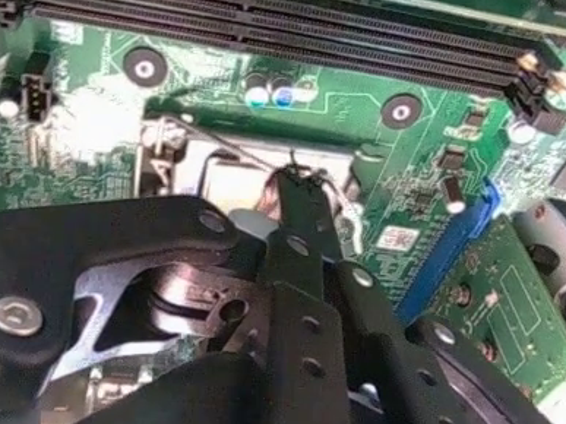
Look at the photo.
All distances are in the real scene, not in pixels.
1. So how far is the spot at pixel [285, 158] from the spot at pixel [209, 97]? Tell me briefly.
Around 3.0 cm.
2. How far away from the viewer does the spot at pixel [492, 110] sit? Tell me briefly.
The spot at pixel [492, 110] sits about 18.2 cm away.
3. What distance separates the spot at pixel [489, 158] from the spot at pixel [492, 110]? Tell me briefly.
They're about 1.9 cm apart.
